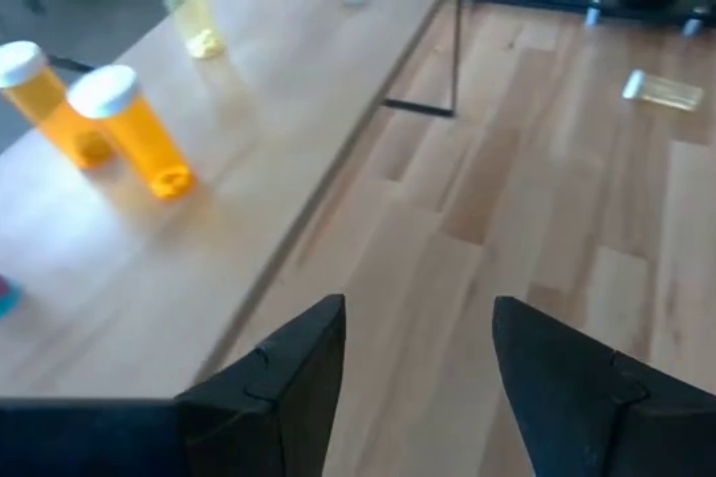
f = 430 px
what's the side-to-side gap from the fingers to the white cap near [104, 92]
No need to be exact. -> 12 centimetres to the left.
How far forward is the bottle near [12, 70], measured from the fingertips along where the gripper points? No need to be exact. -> 11 centimetres.
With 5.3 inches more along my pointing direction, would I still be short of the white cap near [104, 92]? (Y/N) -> N.
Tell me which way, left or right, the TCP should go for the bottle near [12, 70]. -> Left.
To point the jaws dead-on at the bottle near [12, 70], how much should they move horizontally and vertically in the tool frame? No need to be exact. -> 18 centimetres to the left, 6 centimetres up.
